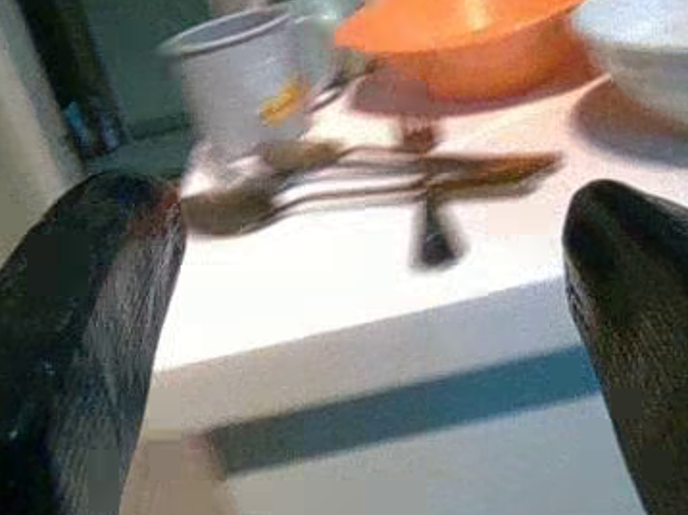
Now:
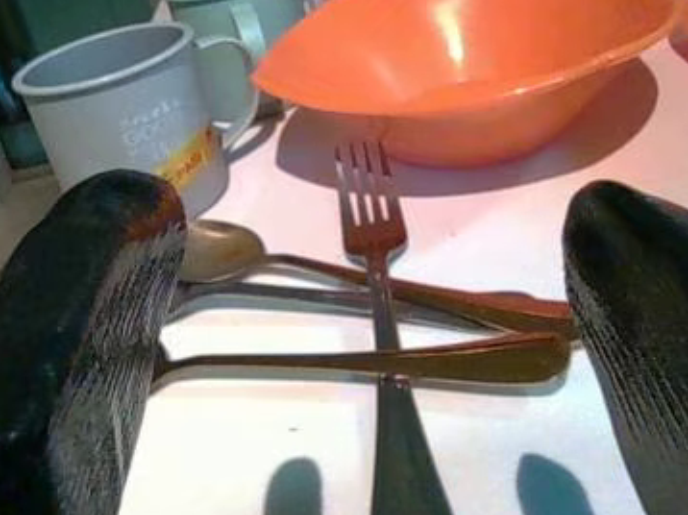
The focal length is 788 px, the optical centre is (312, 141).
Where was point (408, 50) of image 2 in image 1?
[446, 25]
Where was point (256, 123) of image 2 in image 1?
[330, 88]
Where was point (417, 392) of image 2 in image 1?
[450, 197]
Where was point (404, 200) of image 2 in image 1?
[444, 119]
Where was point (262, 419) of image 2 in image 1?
[352, 224]
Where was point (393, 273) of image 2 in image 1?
[433, 153]
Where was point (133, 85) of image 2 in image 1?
[254, 41]
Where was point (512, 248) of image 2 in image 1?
[516, 134]
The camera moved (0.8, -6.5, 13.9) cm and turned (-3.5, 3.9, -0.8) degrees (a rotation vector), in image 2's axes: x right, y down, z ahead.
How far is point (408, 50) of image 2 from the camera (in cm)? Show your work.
In image 1: (446, 25)
Lens distortion: small
Corrected for the turn = (446, 25) rotated by (3.5, -3.9, 0.8) degrees = (394, -22)
Shift in y = -22 - 50 = -72 px
Pixels from centre = -22 - 141 = -163 px
Depth = (focal length * move down - pixels from centre * move ahead) / shift = (788 * (-6.5) - (-163) * 13.9) / (-72) = (-5122 - (-2265.7)) / (-72) = -2856.3 / (-72) = 39.7 cm
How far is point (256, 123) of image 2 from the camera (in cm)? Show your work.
In image 1: (330, 88)
Lens distortion: small
Corrected for the turn = (330, 88) rotated by (3.5, -3.9, 0.8) degrees = (277, 39)
Shift in y = 39 - 123 = -84 px
Pixels from centre = 39 - 141 = -102 px
Depth = (focal length * move down - pixels from centre * move ahead) / shift = (788 * (-6.5) - (-102) * 13.9) / (-84) = (-5122 - (-1417.8)) / (-84) = -3704.2 / (-84) = 44.1 cm
